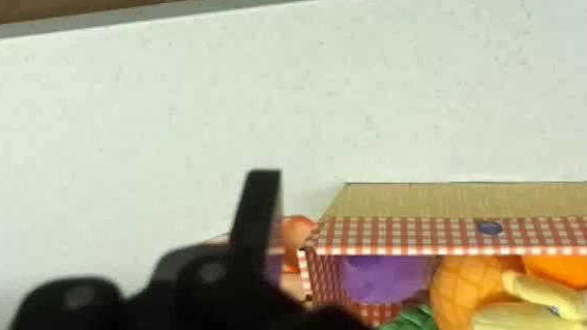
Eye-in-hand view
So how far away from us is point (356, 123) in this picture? 0.593 m.
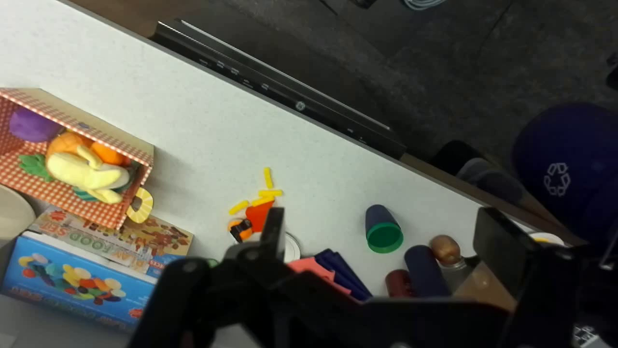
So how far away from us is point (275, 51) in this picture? 0.995 m.
